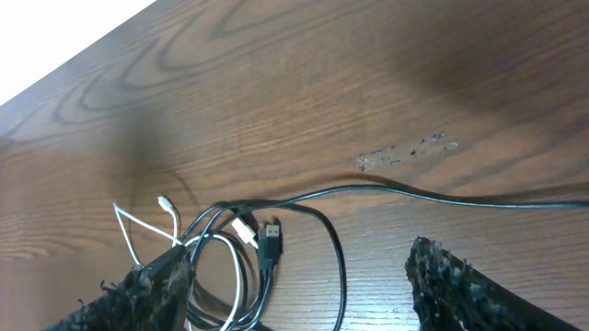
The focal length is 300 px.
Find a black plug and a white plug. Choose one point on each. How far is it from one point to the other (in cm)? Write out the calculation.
Black plug: at (269, 233), depth ≈ 29.9 cm
White plug: at (246, 233), depth ≈ 31.4 cm
Gap in the image plane ≈ 2.6 cm
Depth gap = 31.4 - 29.9 = 1.5 cm
Straight-line distance = √(gap in the image plane² + depth gap²) = √(2.6² + 1.5²) = 3.0 cm
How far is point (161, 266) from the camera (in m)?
0.077
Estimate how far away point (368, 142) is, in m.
0.268
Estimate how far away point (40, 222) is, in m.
0.535
